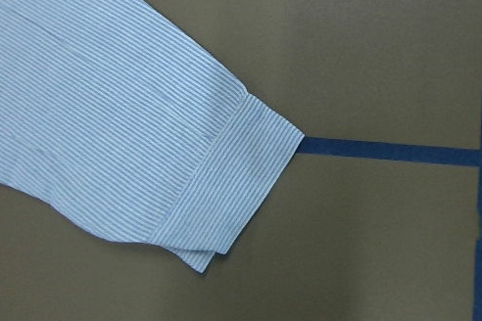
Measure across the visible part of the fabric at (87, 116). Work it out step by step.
Real span ~ 13.6 cm
Edges: (41, 199), (150, 7)
Apparent span = sqrt((150 - 41)**2 + (199 - 7)**2) = 221 px
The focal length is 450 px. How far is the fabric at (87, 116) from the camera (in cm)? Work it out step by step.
Depth = focal length * real span / apparent span = 450 * 13.6 / 221 = 27.7 cm
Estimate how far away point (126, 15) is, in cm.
28.7
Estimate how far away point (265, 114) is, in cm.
27.3
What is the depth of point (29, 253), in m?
0.279
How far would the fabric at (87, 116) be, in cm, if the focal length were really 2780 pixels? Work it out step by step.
Depth = focal length * real span / apparent span = 2780 * 13.6 / 221 = 171.1 cm
